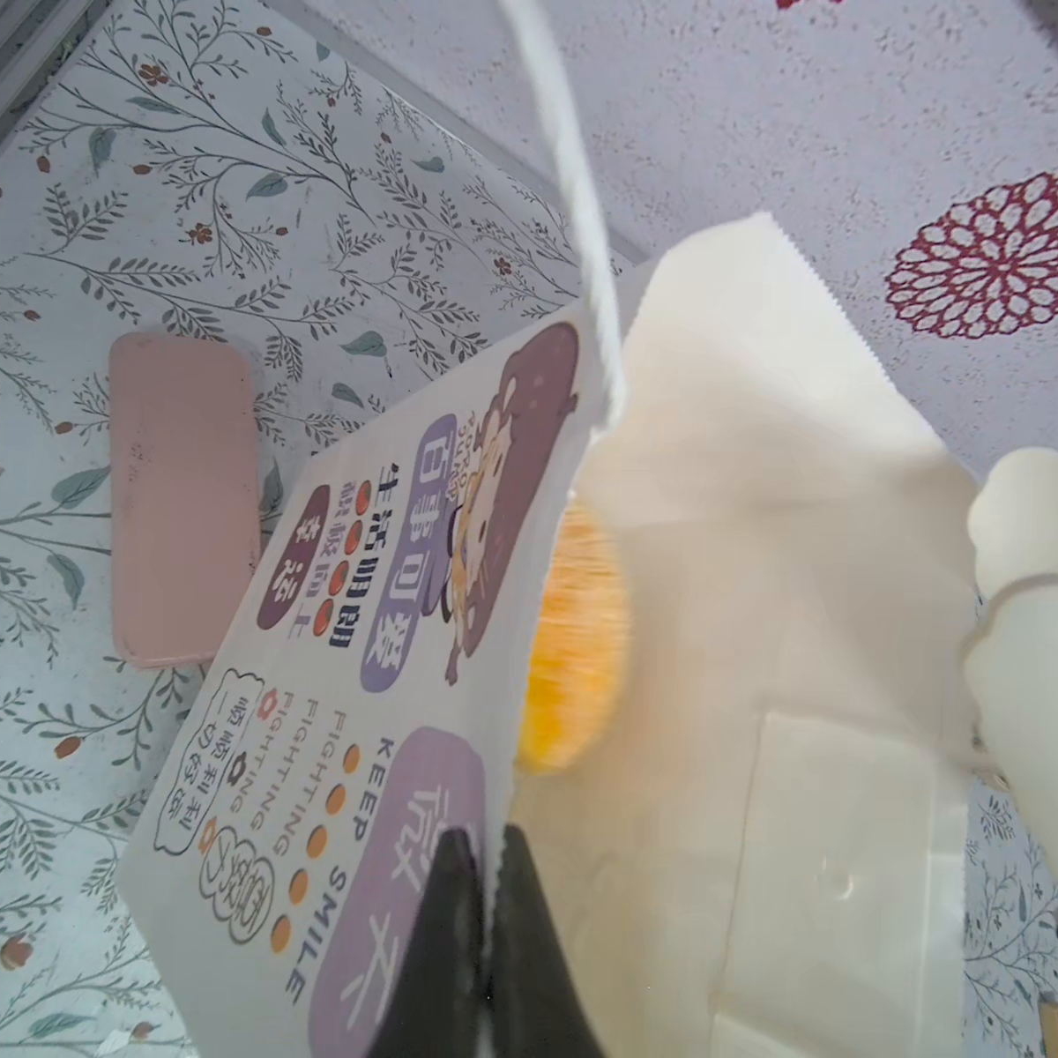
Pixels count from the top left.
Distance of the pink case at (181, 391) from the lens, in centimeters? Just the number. 31.5
